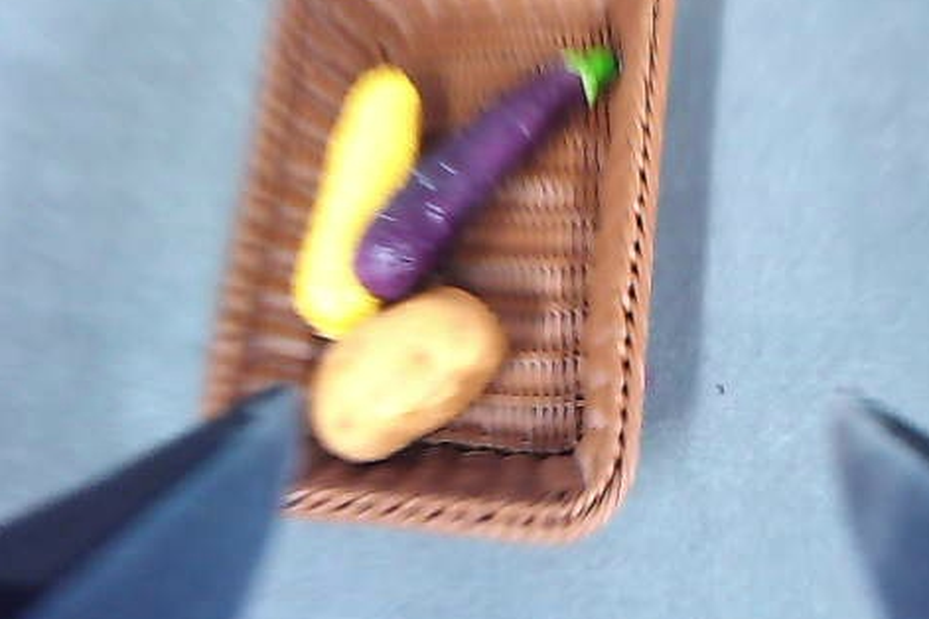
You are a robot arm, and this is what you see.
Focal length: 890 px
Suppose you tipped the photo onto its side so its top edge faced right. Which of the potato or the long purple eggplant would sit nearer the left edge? the potato
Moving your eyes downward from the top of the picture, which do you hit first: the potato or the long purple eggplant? the long purple eggplant
